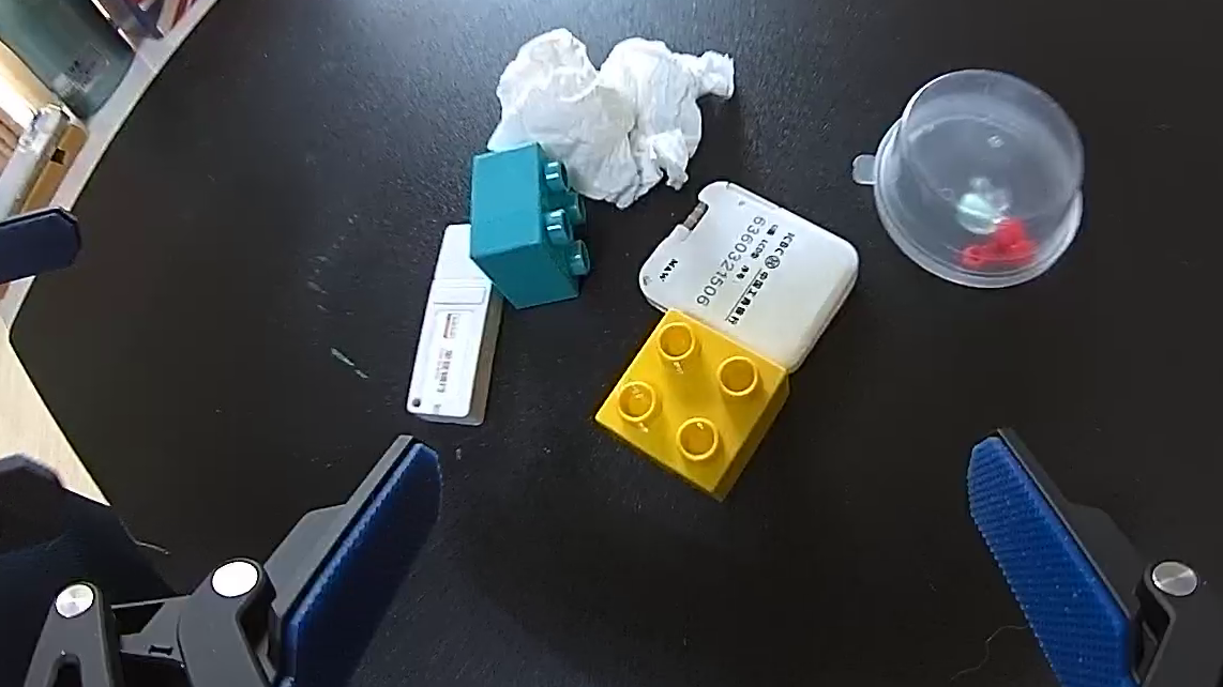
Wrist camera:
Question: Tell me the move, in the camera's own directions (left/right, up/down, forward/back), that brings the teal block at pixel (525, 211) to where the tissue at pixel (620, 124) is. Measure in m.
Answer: Right: 0.021 metres, up: 0.025 metres, forward: 0.018 metres.

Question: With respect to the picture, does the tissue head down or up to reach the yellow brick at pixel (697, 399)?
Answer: Down.

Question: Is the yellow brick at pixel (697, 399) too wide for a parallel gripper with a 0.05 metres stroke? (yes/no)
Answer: No.

